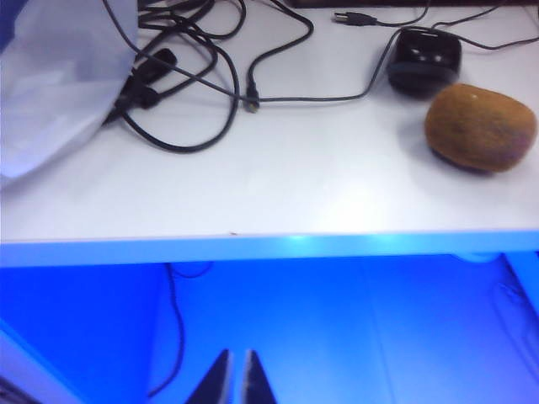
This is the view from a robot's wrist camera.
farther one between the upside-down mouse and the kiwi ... The upside-down mouse
